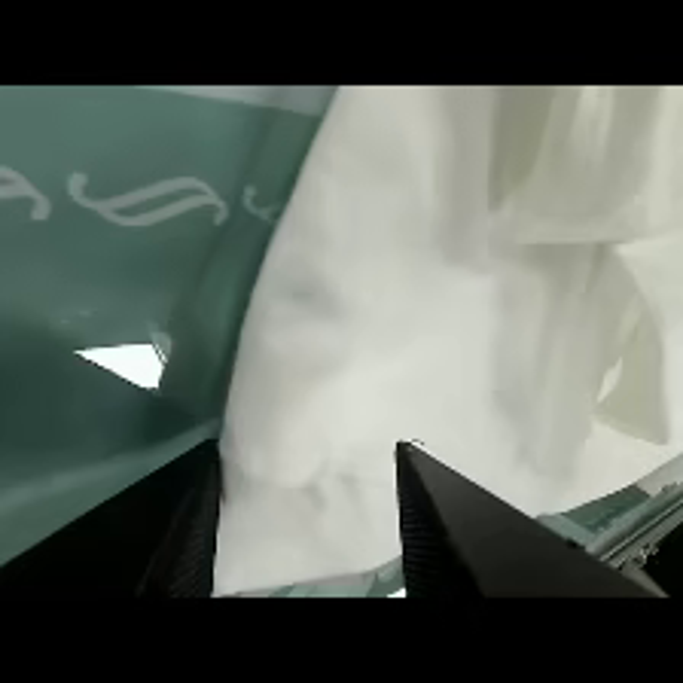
What is the distance between the camera and point column 214, row 153? Roughly is fine. Use a full sentence. -> The camera sees point column 214, row 153 at a depth of 136 mm.
Can you estimate how far point column 214, row 153 is from point column 114, row 321? Roughly is fine. Use a full sentence. -> A straight line from point column 114, row 321 to point column 214, row 153 would be 36 mm long.
For this image, determine the depth of point column 68, row 327. Roughly is fine. Use a full sentence. -> The camera is separated from point column 68, row 327 by 132 mm.
distance camera point column 59, row 336
Roughly is fine. Use a full sentence. -> In this image, the depth of point column 59, row 336 is roughly 132 mm.
Distance of point column 59, row 336 relative to point column 129, row 221? Roughly is fine. Use a full sentence. -> The distance from point column 129, row 221 to point column 59, row 336 is 24 mm.
Roughly how far is point column 65, row 111 from point column 44, row 324 in the actual scene? Roughly is fine. Use a full sentence. -> Point column 65, row 111 and point column 44, row 324 are 37 mm apart.
Are the camera and point column 129, row 221 separated by more than 88 mm? -> Yes
What's the depth of point column 44, row 324 in this frame? Roughly is fine. Use a full sentence. -> The camera is separated from point column 44, row 324 by 129 mm.
